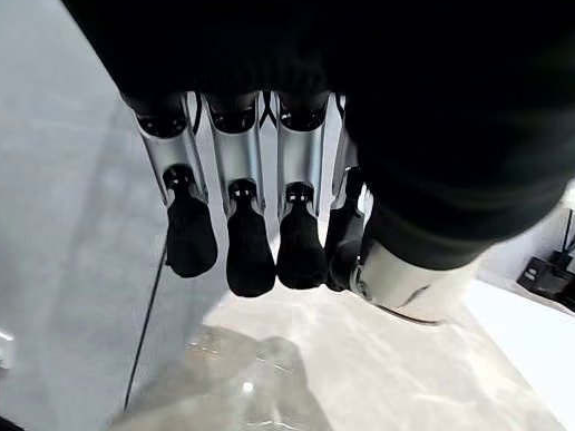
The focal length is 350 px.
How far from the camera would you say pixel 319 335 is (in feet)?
0.597

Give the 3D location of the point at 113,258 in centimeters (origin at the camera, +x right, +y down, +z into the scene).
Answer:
(-29.1, 7.3, 57.4)

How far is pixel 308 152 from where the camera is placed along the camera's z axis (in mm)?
121

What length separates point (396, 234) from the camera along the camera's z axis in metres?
0.074

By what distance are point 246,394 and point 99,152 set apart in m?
0.543

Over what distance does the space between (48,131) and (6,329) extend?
37.6 centimetres

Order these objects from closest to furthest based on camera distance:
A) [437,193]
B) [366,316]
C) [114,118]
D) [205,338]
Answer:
[437,193] → [205,338] → [366,316] → [114,118]

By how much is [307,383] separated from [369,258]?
79 millimetres

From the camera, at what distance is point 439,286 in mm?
229

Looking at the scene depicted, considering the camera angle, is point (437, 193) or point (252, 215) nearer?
point (437, 193)

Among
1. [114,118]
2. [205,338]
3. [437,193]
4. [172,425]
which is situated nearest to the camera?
[437,193]

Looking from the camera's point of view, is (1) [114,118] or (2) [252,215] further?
(1) [114,118]

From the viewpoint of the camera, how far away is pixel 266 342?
16.1cm

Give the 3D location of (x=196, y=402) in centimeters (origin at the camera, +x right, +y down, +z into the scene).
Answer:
(-3.2, 6.6, 11.6)

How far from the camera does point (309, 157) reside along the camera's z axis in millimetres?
122

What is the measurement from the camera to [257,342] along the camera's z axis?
0.522 ft

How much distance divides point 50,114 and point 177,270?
58.7cm

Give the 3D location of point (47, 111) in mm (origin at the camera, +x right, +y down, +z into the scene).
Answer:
(-376, -161, 564)

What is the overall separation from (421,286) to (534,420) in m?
0.147

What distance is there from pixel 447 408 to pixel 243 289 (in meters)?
0.118

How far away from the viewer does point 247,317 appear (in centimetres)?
17.8

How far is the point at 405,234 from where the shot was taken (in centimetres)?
7.2

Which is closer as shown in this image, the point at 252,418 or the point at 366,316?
the point at 252,418
